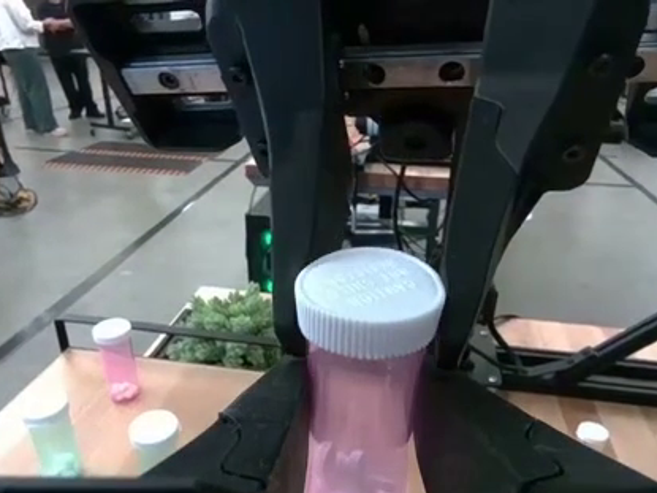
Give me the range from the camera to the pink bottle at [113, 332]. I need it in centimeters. Depth: 37.3 cm.
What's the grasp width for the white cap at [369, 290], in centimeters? 2.6 cm or so.
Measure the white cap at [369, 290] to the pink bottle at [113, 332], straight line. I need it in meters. About 0.323 m, straight-line.
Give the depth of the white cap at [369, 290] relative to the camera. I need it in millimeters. It's roughly 94 mm from the lens.
